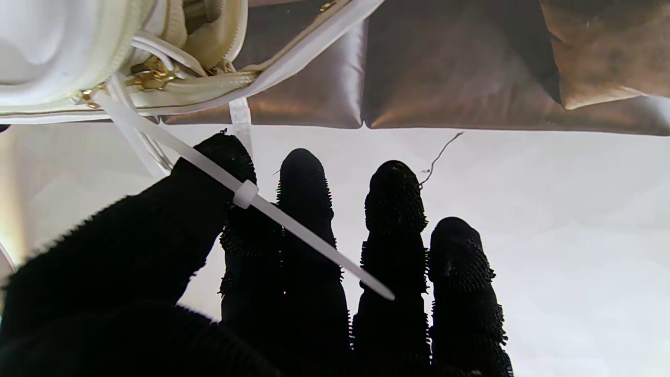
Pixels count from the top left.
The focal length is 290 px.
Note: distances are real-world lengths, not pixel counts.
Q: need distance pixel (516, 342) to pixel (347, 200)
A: 374 mm.
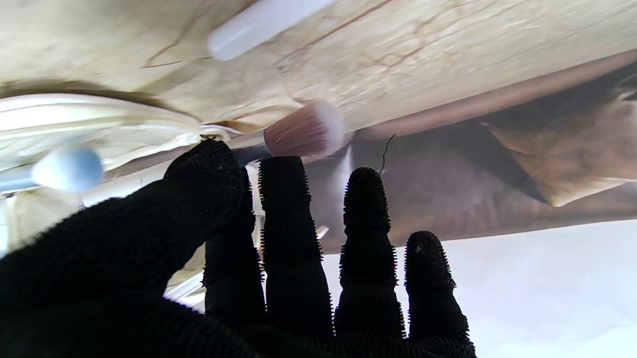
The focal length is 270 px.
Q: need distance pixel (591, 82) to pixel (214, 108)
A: 487 mm.
